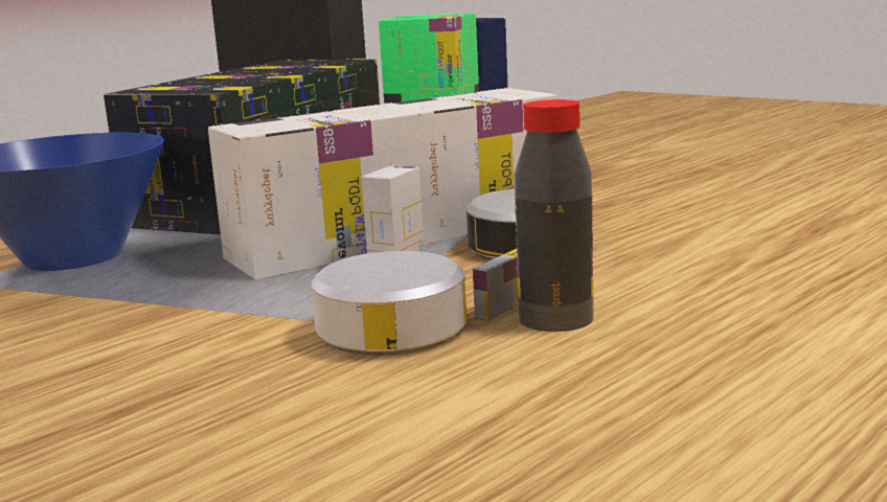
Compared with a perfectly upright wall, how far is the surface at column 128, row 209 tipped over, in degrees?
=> 28°
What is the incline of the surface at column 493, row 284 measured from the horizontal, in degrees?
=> 90°
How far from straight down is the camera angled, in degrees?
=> 74°
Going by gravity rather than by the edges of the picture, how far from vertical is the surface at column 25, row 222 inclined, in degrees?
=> 28°
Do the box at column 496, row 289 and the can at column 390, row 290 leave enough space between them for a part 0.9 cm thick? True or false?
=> False
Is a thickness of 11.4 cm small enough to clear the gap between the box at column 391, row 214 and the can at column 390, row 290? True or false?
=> False
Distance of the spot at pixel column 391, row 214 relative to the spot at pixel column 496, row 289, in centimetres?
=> 10.9 cm
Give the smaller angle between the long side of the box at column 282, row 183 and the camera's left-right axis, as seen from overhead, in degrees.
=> 31°
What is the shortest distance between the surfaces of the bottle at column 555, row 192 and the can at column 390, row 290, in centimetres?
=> 3.0 cm
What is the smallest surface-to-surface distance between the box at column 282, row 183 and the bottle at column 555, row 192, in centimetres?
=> 16.2 cm
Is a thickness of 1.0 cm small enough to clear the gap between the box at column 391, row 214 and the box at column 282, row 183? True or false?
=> True
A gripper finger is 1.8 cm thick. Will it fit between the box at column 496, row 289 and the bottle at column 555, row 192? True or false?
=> False
